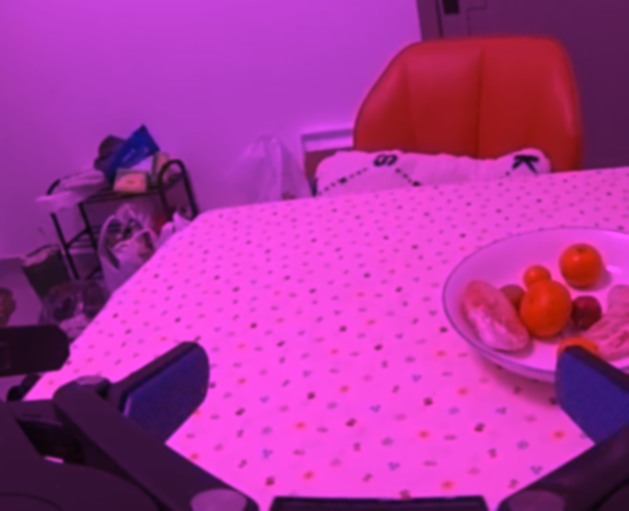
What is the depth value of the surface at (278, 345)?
18.7 inches
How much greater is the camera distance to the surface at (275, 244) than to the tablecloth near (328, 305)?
5.9 inches
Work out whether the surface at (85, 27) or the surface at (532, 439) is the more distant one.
the surface at (85, 27)
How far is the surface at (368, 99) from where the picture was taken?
42.4 inches
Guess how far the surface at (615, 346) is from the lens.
13.3 inches
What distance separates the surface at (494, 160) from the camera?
36.1 inches
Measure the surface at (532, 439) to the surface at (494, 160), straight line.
27.4 inches
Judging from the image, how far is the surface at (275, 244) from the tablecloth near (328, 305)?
6.8 inches
